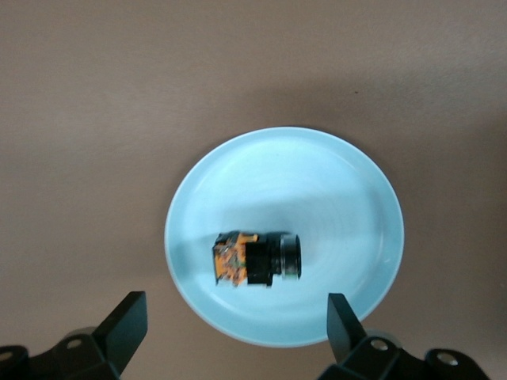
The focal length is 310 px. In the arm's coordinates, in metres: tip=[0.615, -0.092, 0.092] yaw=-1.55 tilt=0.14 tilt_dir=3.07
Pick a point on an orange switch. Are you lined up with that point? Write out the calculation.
Orange switch: pixel (256, 259)
Where the gripper would land: (243, 255)
Gap right in the picture: about 0.010 m
Gap up in the picture: about -0.003 m
Picture right, in the arm's axes = (cos(yaw), sin(yaw)) = (cos(-1.55), sin(-1.55)) = (0.021, -1.000)
Picture up, in the arm's axes = (-sin(yaw), cos(yaw)) = (1.000, 0.021)
Move = gap right * picture right + gap up * picture up = 0.010 * (0.021, -1.000) + (-0.003) * (1.000, 0.021) = (-0.003, -0.010) m
New position = tip + move = (0.615, -0.092) + (-0.003, -0.010) = (0.612, -0.102) m
Length of the move = sqrt((-0.003)^2 + (-0.010)^2) = 0.010 m
Lined up (within 0.02 m)? 0.010 < 0.02, so yes
